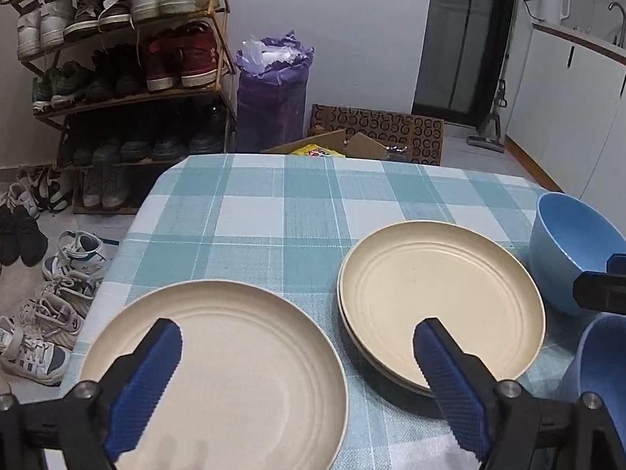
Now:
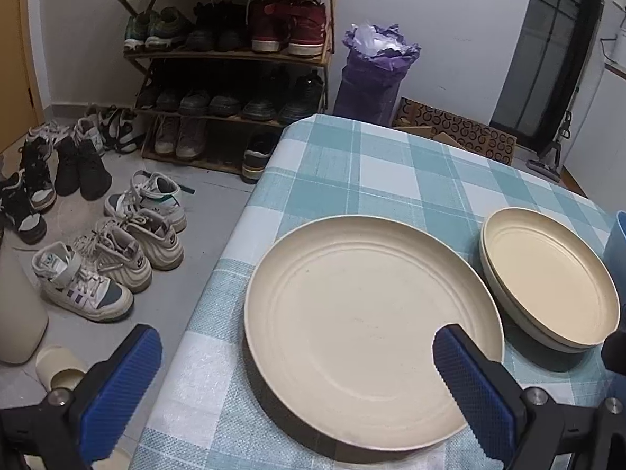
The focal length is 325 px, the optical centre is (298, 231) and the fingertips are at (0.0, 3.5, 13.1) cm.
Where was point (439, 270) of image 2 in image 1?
[284, 326]
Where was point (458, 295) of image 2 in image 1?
[305, 351]
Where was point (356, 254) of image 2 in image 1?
[193, 322]
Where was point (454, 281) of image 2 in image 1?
[301, 336]
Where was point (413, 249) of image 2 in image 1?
[254, 307]
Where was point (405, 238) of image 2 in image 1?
[243, 297]
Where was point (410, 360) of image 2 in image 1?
[256, 428]
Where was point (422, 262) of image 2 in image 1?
[265, 319]
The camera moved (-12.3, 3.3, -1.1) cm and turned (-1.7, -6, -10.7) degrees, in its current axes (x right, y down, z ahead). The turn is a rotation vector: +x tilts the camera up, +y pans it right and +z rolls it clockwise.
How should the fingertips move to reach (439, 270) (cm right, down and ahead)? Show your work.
Match in image 1: (284, 326)
Lens distortion: too large to triangulate
Depth: about 26.7 cm
Right of the camera: about 12.6 cm
Down from the camera: about 3.4 cm
Offset = (right, down, depth) - fingertips = (12.6, 3.4, 26.7) - (0.0, 3.5, 13.1) = (12.6, -0.1, 13.6) cm
Between the fingers? no
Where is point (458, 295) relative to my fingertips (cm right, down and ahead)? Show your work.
Match in image 1: (305, 351)
Lens distortion: too large to triangulate
Depth: about 25.0 cm
Right of the camera: about 13.7 cm
Down from the camera: about 5.5 cm
Offset = (right, down, depth) - fingertips = (13.7, 5.5, 25.0) - (0.0, 3.5, 13.1) = (13.7, 2.0, 11.9) cm
Between the fingers? no
